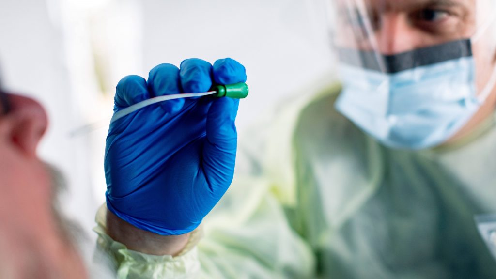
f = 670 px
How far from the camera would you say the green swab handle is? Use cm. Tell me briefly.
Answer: About 43.0cm.
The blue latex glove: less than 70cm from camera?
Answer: yes
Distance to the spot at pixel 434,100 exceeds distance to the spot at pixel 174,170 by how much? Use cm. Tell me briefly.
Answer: Around 14.2cm deeper.
